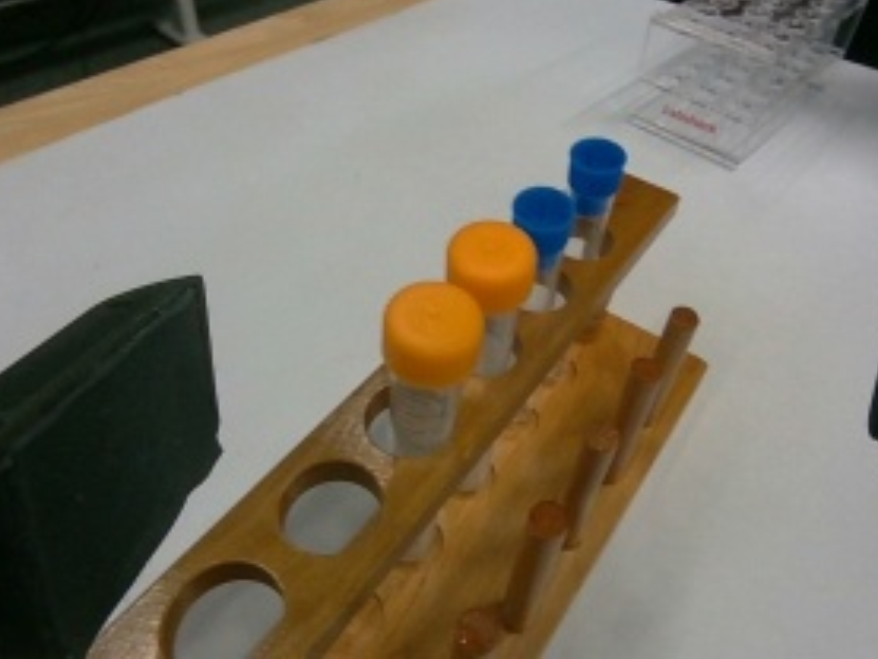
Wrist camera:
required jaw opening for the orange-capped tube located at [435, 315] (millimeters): 17
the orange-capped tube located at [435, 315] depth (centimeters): 14
